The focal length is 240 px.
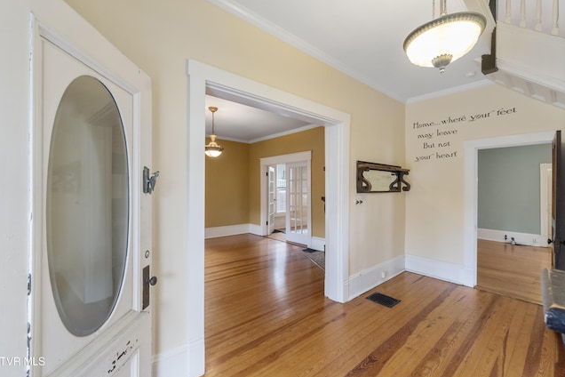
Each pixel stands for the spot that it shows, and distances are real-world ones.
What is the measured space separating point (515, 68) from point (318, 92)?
161 cm

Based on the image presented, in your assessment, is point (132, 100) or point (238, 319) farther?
point (238, 319)

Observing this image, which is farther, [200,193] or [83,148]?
[200,193]

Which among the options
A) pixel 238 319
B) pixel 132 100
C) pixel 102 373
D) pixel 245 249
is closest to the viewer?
pixel 102 373

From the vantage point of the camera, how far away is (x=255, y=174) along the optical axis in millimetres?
7009

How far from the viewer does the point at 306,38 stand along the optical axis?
2.32 m

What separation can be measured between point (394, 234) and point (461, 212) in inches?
36.8

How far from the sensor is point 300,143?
5.74 metres

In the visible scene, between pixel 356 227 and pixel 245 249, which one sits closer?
pixel 356 227

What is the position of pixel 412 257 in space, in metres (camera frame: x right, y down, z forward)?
(2.12, 1.12, 3.86)

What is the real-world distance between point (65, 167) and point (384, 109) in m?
3.65

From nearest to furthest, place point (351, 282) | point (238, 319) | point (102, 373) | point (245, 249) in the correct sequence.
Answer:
point (102, 373) < point (238, 319) < point (351, 282) < point (245, 249)

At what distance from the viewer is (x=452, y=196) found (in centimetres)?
347

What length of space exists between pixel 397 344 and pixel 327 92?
102 inches

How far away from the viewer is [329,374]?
5.78ft

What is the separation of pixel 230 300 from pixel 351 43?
125 inches

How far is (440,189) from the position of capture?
358cm

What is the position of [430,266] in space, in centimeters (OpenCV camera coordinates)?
(229, 120, 367)

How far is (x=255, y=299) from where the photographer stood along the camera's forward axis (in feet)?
9.67

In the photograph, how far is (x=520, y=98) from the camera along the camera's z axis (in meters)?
2.96

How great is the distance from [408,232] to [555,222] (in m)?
1.75

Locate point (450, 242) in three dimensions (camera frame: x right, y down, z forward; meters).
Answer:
(2.48, 0.79, 3.49)

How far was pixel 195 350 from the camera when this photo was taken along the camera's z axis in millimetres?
1723
